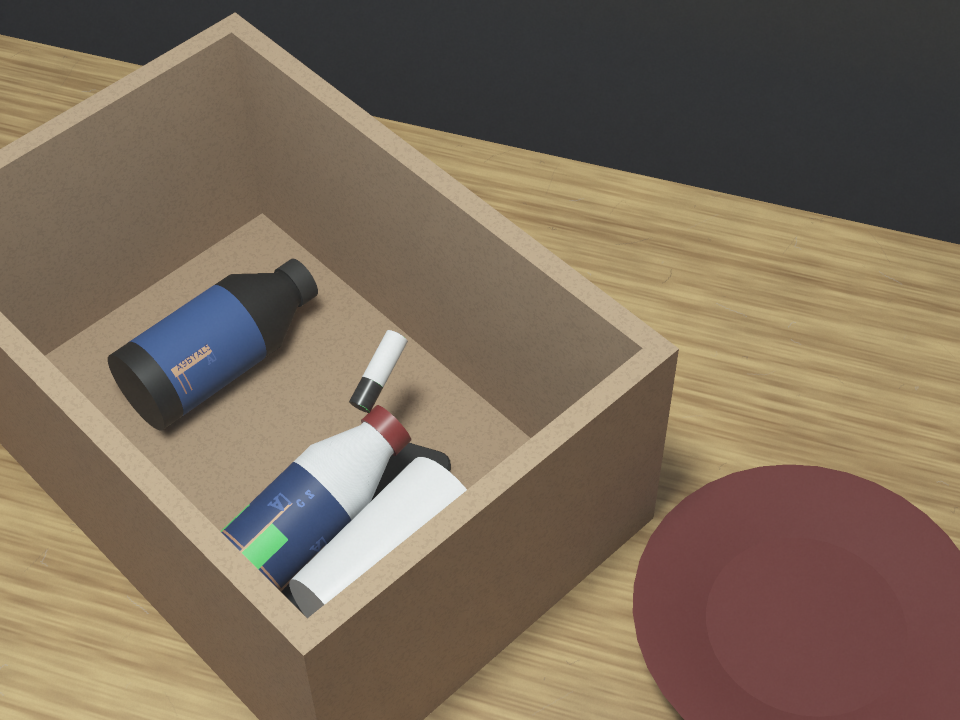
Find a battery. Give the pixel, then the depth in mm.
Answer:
(378, 371), 940 mm

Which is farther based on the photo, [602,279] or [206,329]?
[602,279]

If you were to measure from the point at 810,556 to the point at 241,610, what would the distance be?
36.4 centimetres

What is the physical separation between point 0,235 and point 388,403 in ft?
0.862

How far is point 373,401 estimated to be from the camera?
3.081 feet

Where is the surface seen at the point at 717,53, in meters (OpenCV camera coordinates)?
(0.184, -0.238, 1.225)

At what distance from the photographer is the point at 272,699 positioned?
0.837 metres

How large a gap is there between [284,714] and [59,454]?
19.7 centimetres

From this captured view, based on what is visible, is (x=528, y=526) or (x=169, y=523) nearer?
(x=169, y=523)

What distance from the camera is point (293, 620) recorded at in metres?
0.742

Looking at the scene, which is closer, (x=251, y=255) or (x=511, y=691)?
(x=511, y=691)

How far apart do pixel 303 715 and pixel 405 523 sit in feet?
0.437

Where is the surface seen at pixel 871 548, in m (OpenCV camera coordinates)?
(0.236, 0.114, 0.952)

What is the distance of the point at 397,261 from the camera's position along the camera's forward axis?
39.63 inches

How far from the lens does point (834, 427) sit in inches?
39.97

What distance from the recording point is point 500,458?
0.999 metres

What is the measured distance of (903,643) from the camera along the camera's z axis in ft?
3.007

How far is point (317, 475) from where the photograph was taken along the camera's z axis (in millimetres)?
912
